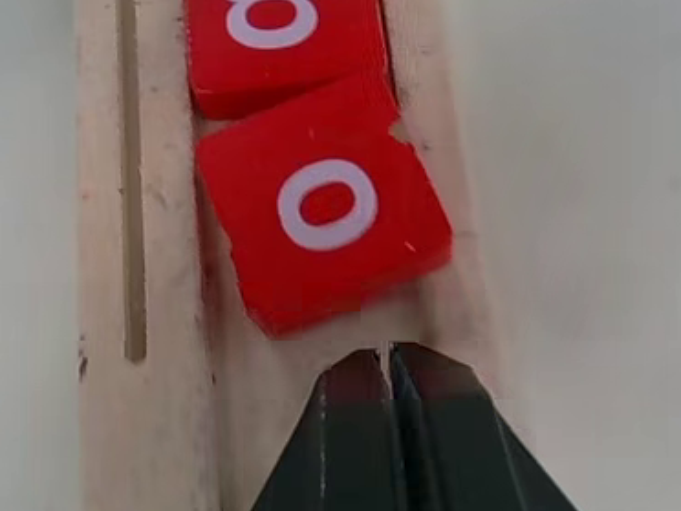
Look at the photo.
### Which object has the greater depth, the spot at pixel 469,387 or the spot at pixel 573,242? Format: JSON
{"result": "spot at pixel 573,242"}

### Does the spot at pixel 548,59 lie beyond 9 centimeters of the camera? Format: JSON
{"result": true}

### Straight-line distance, the spot at pixel 471,374 to the spot at pixel 647,202? (in centimetres) Round it. Format: JSON
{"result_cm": 6}

### The spot at pixel 469,387 from the spot at pixel 573,242, distance? (in centimetres) Round it. Format: JSON
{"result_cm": 6}

